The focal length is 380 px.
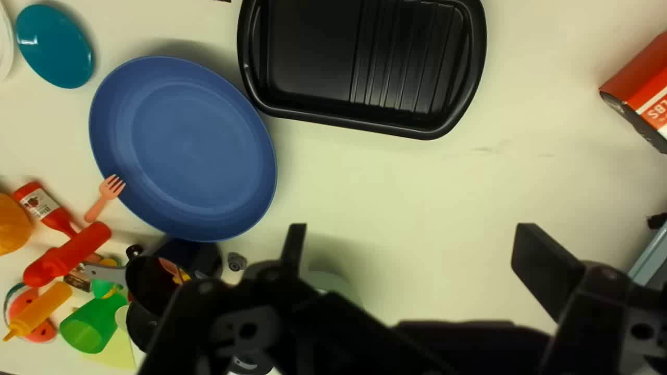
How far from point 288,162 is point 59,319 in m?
0.594

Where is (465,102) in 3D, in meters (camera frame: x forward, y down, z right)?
(0.407, -0.092, 0.138)

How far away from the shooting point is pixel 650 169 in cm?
42.6

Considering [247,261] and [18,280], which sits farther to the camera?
[18,280]

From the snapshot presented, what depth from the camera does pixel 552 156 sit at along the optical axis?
1.438 ft

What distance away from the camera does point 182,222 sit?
55.0 centimetres

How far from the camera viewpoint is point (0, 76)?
0.501m

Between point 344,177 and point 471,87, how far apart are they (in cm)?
18.6

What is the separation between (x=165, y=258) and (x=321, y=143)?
0.254 metres

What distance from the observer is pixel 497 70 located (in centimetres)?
40.6

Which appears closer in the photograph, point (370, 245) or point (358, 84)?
point (358, 84)

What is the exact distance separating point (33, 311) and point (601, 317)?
31.14 inches

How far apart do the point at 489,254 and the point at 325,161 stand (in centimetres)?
25.3

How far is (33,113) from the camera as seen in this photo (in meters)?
0.531

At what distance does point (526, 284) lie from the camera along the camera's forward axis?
0.148m

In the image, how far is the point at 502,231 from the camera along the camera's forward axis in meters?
0.493

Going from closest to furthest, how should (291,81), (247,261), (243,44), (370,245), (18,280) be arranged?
(243,44) < (291,81) < (370,245) < (247,261) < (18,280)

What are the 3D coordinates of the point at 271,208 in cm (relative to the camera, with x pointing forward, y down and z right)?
(53.5, 2.7, -8.9)

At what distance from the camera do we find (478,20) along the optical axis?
0.375m

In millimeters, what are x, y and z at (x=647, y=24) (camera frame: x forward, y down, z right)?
(365, -157, 299)

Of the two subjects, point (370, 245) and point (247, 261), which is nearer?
point (370, 245)

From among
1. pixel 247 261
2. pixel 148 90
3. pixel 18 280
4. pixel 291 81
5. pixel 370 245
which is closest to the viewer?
pixel 291 81

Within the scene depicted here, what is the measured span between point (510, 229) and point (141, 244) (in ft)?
1.790
